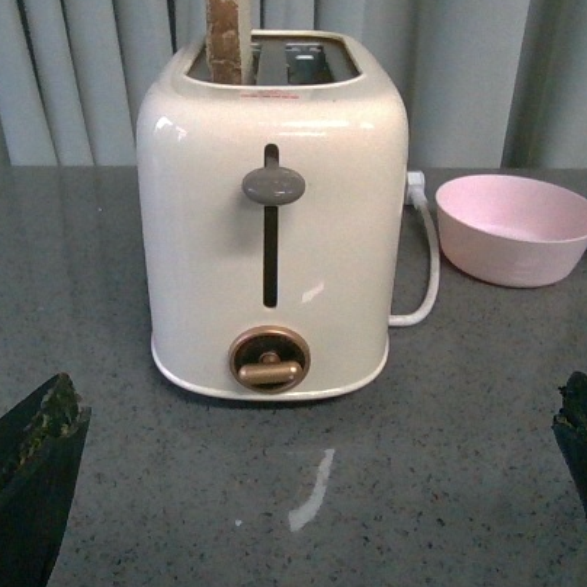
Question: Tell me the sideways offset of the toaster seen at (x=273, y=237) relative to the end effector. [millimeters]
Answer: 3 mm to the left

Question: By how much should the gripper move forward to bring its tips level with the toaster seen at (x=273, y=237)?
1) 296 mm 2) 142 mm
Answer: 2

